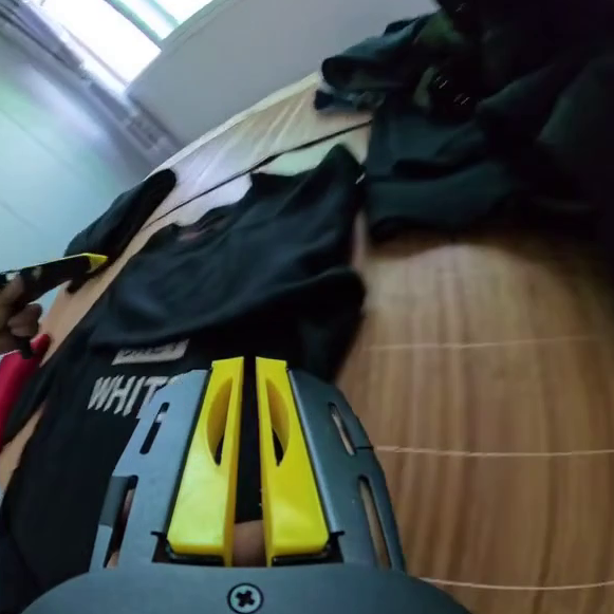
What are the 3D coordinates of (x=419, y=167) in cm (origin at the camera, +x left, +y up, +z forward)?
(-12.8, 15.9, 31.3)

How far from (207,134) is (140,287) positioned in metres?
1.328

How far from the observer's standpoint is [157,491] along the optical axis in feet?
0.181

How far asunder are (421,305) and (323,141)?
43.9cm

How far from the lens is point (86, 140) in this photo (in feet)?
5.967

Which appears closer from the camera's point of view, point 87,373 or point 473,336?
point 473,336

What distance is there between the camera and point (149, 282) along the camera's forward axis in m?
0.473

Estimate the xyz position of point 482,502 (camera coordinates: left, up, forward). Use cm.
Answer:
(-10.5, -10.0, 12.7)

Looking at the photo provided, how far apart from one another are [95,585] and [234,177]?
0.719 metres

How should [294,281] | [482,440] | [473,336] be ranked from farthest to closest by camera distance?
[294,281] → [473,336] → [482,440]

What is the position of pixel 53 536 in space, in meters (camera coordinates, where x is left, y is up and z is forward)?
(0.321, -0.280, 0.198)

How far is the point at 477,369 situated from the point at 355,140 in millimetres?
438

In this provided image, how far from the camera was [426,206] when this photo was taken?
0.911 feet

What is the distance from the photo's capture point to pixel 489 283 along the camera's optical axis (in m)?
0.217

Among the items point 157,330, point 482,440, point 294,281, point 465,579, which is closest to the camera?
point 465,579

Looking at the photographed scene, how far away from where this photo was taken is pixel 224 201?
566mm

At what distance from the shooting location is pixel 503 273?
0.714 feet

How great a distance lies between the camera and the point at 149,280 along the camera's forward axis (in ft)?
1.577

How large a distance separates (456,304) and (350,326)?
0.086 metres

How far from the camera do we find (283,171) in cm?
52.1

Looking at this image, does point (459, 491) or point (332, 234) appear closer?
point (459, 491)

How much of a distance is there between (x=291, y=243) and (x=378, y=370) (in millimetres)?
174

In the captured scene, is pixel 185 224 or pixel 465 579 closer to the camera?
pixel 465 579
